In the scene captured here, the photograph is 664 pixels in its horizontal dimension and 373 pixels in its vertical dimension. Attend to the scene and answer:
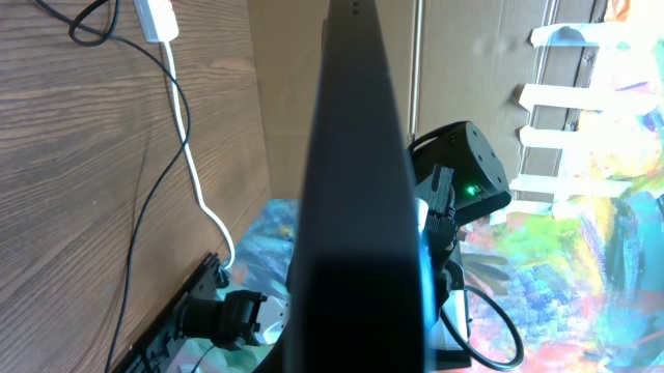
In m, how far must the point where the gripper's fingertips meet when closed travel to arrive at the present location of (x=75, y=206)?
0.431

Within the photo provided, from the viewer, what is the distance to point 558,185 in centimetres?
95.7

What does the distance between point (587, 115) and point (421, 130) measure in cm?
42.6

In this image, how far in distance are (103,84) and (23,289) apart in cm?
25.7

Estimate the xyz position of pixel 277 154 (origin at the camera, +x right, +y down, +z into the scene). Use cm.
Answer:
(-17.0, -9.9, 103.7)

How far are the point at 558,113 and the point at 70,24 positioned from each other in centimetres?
102.7

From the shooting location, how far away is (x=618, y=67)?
0.827 metres

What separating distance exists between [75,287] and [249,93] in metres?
0.622

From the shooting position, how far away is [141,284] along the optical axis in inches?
20.07

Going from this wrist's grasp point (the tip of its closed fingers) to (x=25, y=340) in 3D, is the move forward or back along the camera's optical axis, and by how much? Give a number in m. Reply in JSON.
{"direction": "forward", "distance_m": 0.251}

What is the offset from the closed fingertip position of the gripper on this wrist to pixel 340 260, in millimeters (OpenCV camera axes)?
(2, -23, -48)

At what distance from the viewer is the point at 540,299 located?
112.2 cm

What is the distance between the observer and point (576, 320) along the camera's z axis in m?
1.139

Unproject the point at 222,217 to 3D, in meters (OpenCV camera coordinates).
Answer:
(-0.250, 0.068, 0.765)

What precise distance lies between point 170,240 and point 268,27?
61.0 centimetres

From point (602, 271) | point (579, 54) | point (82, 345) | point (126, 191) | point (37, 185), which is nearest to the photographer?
point (37, 185)

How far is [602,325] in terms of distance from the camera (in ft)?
3.727

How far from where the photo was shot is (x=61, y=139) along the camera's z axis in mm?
380

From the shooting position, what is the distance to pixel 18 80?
13.18 inches

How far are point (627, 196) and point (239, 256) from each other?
4.020 ft

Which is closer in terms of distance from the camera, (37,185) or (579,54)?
(37,185)

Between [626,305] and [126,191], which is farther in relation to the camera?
[626,305]

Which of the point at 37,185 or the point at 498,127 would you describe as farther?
the point at 498,127

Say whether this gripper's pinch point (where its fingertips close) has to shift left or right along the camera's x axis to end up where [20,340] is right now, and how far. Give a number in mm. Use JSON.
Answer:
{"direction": "left", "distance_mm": 318}

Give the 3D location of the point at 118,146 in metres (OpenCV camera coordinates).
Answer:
(-0.295, -0.056, 0.461)

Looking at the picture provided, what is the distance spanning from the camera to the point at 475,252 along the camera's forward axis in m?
1.082

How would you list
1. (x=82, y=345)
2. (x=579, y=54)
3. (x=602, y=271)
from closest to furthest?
(x=82, y=345) → (x=579, y=54) → (x=602, y=271)
